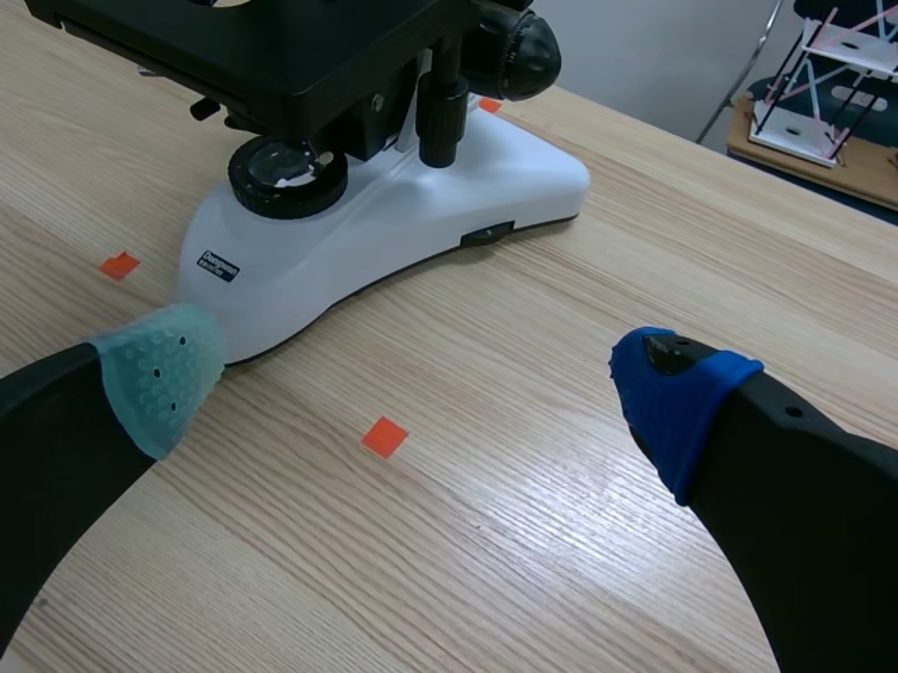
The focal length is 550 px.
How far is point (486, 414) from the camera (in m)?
0.324
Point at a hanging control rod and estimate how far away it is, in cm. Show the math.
Location: (446, 105)
Edges: (416, 101), (465, 103)
Size in pixels = √((465 − 416)² + (103 − 101)²) = 49 px
Actual size ≈ 2.5 cm
Distance from the camera = focal length × actual size ÷ size in pixels = 550 × 2.5 ÷ 49 = 28.1 cm
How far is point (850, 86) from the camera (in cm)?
104.1
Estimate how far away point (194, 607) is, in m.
0.251
